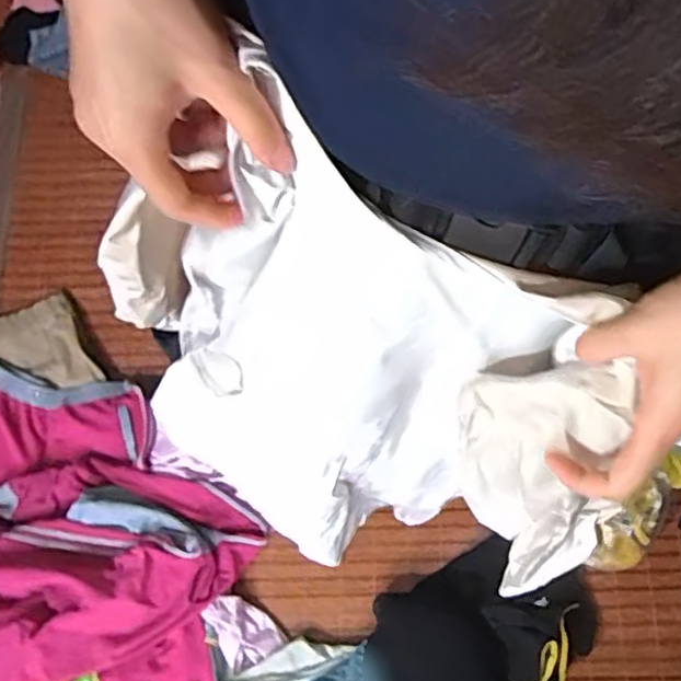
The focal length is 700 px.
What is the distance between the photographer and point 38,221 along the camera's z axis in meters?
1.503

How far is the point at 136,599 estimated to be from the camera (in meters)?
1.083

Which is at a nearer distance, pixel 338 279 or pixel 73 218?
pixel 338 279

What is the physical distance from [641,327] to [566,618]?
2.883 feet

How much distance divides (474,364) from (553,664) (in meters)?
0.804

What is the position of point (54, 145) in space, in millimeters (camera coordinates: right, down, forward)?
(-590, -399, 1570)

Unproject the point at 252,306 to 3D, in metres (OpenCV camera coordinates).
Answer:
(-0.058, -0.022, 0.486)

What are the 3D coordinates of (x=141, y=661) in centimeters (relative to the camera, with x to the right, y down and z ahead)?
(-31.6, 51.4, 109.7)

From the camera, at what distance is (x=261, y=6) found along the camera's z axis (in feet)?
1.028

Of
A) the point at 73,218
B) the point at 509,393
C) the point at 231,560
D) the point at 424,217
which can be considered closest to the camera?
the point at 424,217

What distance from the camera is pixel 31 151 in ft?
5.021

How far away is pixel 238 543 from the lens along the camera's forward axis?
3.933 feet

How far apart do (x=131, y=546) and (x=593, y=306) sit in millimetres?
984

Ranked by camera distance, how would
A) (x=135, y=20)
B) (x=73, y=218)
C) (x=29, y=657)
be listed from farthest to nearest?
(x=73, y=218), (x=29, y=657), (x=135, y=20)

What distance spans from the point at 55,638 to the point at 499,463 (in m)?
0.898

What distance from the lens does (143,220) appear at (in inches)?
19.15

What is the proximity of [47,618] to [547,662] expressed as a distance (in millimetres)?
787

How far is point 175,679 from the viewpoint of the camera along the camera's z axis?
3.638ft

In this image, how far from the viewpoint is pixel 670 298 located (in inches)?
12.54

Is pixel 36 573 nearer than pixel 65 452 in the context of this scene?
Yes

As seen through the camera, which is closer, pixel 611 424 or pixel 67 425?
pixel 611 424

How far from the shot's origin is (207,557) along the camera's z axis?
1.172m

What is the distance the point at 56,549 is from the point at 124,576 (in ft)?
0.469
